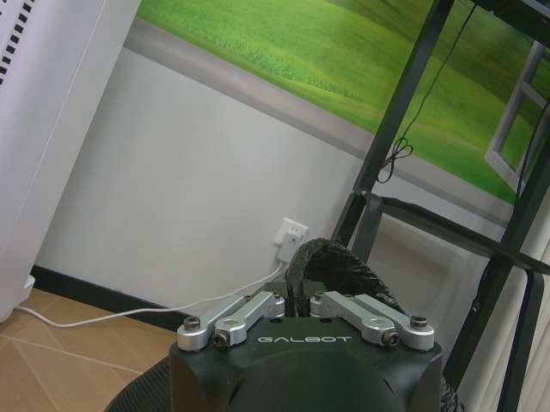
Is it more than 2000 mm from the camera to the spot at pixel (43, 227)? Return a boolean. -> False
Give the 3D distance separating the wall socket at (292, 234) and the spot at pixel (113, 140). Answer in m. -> Close to 0.561 m.
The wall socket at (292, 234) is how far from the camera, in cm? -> It's 101.1 cm away.
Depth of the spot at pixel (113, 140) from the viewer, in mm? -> About 906 mm.
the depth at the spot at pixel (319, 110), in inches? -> Around 39.5 in.
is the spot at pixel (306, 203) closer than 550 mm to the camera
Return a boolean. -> False
